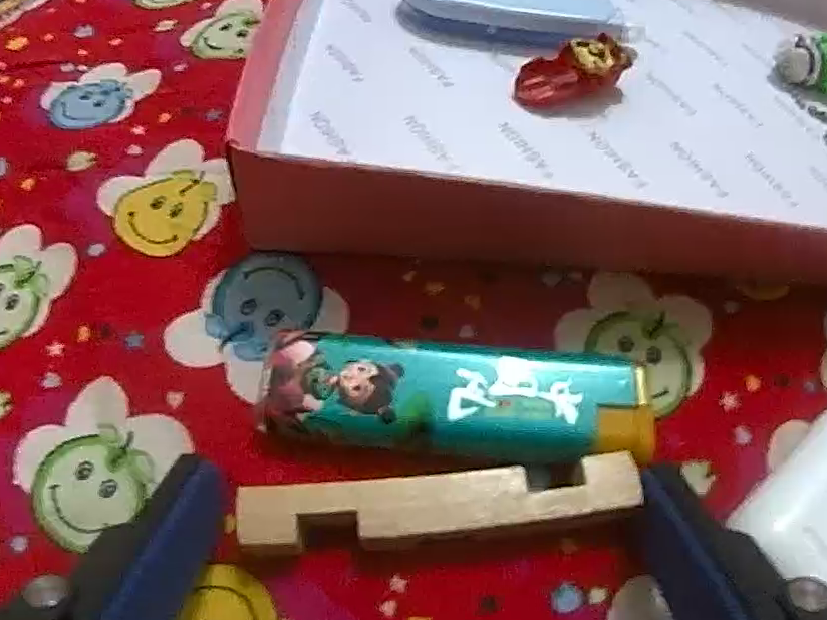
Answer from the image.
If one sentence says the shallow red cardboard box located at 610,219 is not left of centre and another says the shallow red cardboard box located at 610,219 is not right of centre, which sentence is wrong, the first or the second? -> The second
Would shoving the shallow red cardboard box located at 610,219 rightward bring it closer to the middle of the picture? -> No
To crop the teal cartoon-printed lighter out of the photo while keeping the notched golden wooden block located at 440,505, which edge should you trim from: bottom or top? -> Top
